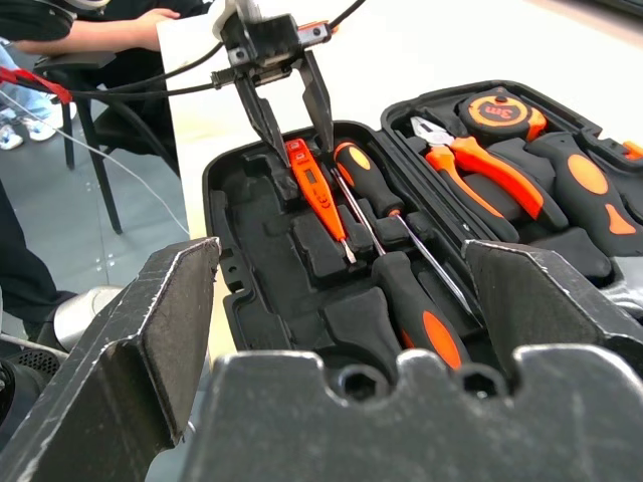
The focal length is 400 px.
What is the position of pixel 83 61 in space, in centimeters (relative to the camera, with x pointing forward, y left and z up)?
(82.6, 49.7, 36.5)

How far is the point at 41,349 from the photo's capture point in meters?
0.326

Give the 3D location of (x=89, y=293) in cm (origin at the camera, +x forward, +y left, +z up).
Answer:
(40.2, 23.5, -6.0)

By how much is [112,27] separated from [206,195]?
0.767 metres

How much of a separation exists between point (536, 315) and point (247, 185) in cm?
26.2

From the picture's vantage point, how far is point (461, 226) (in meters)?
0.242

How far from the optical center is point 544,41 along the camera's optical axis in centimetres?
45.7

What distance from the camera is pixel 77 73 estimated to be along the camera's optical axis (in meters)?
0.879

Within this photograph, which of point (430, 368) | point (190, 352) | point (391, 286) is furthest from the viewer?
point (391, 286)

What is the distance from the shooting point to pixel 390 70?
1.448 ft

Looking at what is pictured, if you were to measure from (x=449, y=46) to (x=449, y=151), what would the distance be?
0.250 meters

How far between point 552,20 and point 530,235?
1.314 ft

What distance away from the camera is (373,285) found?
0.771 ft

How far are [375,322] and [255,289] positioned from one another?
0.229 feet

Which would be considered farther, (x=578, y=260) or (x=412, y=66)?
(x=412, y=66)

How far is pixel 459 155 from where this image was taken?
29.2 cm

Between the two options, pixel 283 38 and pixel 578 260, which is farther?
pixel 283 38

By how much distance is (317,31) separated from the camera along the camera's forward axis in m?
0.274

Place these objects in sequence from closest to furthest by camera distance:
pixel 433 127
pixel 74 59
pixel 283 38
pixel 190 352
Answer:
1. pixel 190 352
2. pixel 283 38
3. pixel 433 127
4. pixel 74 59

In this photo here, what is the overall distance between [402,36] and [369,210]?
0.338m

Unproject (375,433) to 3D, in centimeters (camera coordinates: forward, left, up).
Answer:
(4.1, -0.6, -2.1)

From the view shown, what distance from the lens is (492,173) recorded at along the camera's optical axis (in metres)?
0.276

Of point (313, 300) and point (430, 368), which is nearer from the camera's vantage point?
point (430, 368)
